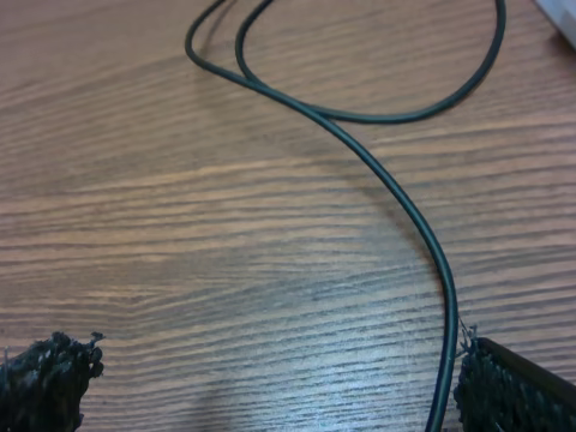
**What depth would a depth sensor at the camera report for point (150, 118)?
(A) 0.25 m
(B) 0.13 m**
A

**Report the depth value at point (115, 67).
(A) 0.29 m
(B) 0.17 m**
A

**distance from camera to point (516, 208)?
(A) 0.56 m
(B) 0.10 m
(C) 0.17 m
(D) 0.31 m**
C

